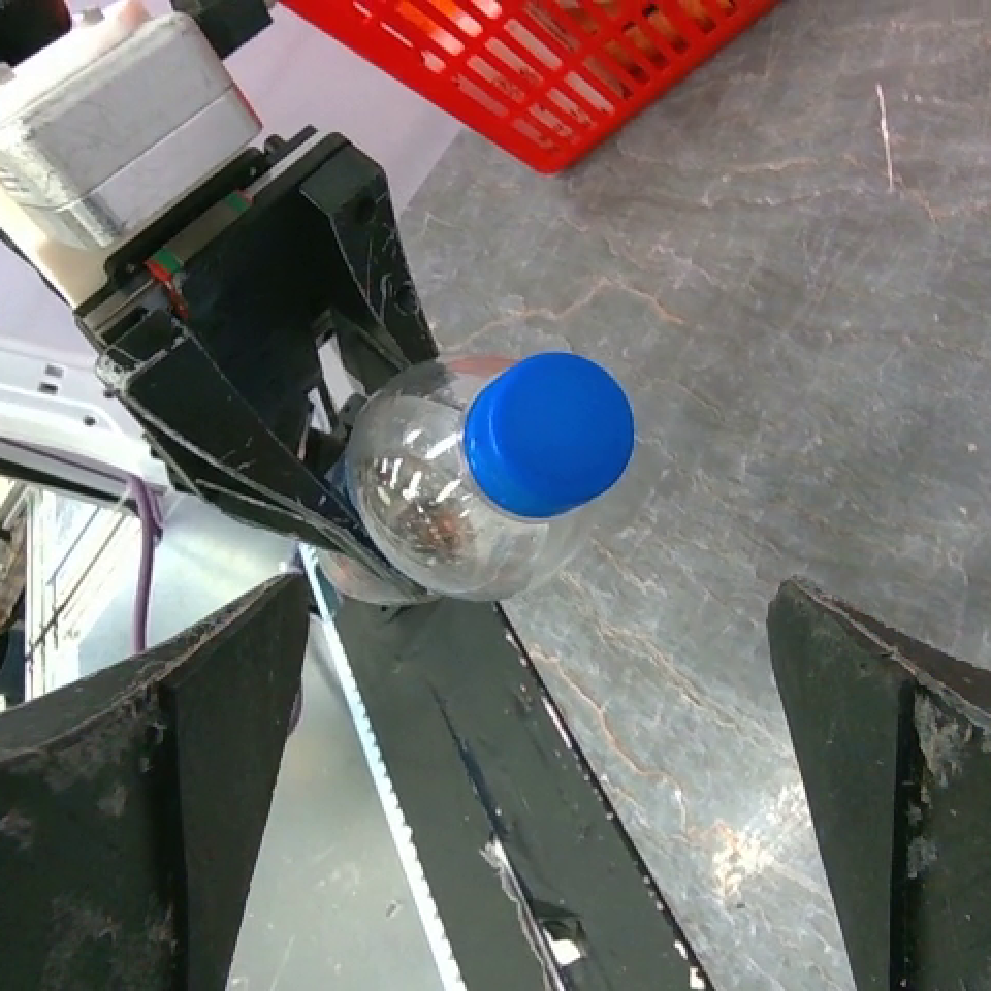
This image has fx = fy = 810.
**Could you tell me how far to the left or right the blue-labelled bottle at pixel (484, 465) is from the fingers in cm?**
Left 1.0 centimetres

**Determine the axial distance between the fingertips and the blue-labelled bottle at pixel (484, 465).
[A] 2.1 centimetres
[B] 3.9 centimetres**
A

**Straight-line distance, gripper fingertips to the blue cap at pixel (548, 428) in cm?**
3.1 centimetres

